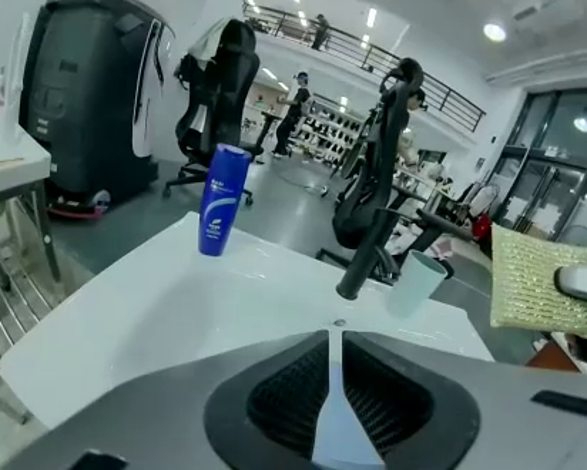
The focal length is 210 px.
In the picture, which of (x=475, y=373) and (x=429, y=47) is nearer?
(x=475, y=373)

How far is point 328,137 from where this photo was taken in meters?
5.241

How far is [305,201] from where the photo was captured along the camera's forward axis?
7.733ft

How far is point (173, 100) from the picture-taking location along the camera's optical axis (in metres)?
1.636

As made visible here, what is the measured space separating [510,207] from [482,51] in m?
4.335

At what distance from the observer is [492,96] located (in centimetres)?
388.7

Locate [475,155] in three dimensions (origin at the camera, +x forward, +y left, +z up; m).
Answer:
(4.343, -4.842, 2.191)

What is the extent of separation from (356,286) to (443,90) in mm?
6941

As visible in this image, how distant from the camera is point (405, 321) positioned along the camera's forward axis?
369 mm

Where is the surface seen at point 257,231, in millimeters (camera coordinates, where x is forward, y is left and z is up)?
(1487, 249, 24)

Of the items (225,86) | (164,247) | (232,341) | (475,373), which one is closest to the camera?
(475,373)

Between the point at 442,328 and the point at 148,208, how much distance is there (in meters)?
1.523

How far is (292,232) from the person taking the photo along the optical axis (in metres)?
1.652

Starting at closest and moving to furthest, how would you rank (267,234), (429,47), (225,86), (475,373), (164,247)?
(475,373) < (164,247) < (225,86) < (267,234) < (429,47)

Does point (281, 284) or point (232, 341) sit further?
point (281, 284)

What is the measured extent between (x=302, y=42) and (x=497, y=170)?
245.20 inches

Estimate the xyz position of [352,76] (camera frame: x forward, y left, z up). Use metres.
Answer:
(4.656, -1.382, 4.152)

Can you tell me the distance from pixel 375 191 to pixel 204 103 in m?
1.111

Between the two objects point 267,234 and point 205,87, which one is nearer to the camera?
point 205,87

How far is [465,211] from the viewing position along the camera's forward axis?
3973 millimetres

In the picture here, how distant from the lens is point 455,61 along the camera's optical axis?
3850 mm

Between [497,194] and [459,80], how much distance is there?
11.551ft

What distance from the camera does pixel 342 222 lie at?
35.65 inches
